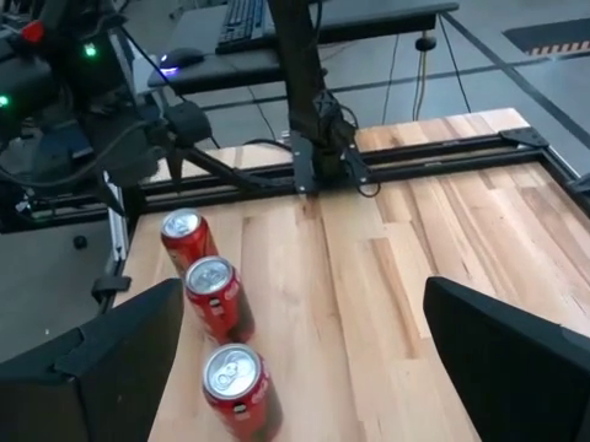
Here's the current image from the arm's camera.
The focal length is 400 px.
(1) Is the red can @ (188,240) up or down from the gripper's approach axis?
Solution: down
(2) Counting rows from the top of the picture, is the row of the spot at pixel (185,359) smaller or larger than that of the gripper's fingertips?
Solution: larger
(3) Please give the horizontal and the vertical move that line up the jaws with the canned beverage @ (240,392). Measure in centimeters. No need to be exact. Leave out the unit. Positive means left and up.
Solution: [+4, -21]
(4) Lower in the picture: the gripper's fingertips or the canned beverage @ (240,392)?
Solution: the canned beverage @ (240,392)
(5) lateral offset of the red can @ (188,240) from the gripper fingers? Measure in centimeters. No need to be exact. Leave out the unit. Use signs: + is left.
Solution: +12
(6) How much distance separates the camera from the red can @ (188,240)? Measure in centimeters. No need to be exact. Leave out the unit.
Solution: 51
